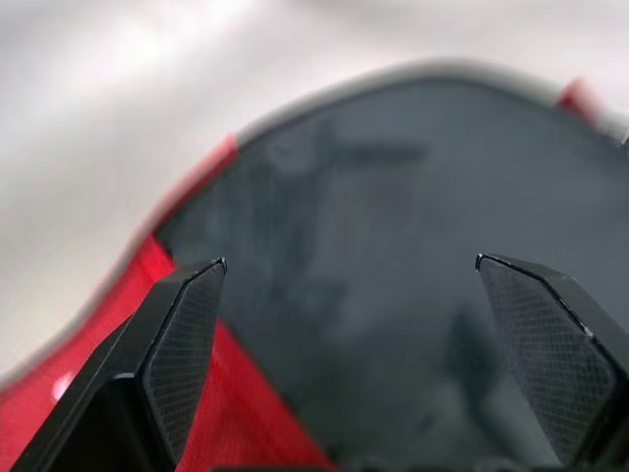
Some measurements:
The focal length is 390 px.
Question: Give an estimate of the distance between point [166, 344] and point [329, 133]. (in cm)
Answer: 14.1 centimeters

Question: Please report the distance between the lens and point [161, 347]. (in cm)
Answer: 6.5 centimeters

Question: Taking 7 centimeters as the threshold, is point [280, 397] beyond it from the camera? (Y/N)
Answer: Y

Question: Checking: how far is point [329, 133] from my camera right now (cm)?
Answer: 18.6 centimeters

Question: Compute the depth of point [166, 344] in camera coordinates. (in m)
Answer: 0.067 meters

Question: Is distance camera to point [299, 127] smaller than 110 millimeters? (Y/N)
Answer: N

